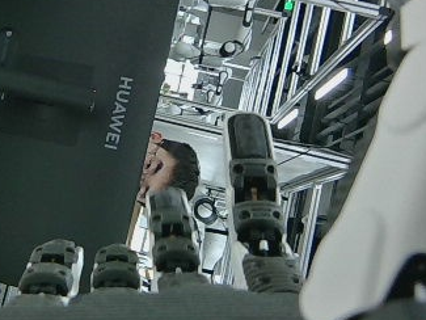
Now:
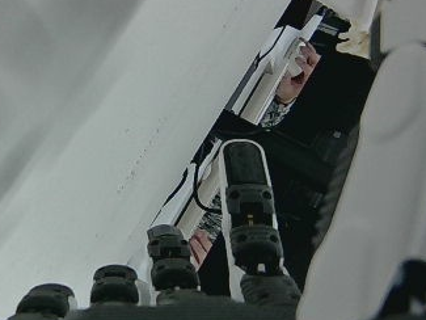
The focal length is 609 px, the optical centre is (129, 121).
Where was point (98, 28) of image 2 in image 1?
out of view
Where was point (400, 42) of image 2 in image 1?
on the gripper
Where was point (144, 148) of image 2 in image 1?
out of view
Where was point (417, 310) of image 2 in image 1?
on the gripper
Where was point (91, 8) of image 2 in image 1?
out of view
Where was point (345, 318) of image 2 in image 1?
on the gripper
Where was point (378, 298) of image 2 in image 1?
on the gripper
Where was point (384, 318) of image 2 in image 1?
on the gripper
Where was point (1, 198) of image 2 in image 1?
out of view
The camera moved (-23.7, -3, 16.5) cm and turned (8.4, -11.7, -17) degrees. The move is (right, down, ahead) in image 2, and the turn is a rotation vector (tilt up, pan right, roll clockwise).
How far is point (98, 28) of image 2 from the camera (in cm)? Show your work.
Same point in image 1: out of view, so can't triangulate
Estimated depth: about 28.0 cm
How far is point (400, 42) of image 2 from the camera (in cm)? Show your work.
Same point in image 1: it moves with the camera, so can't triangulate
Estimated depth: about 9.2 cm
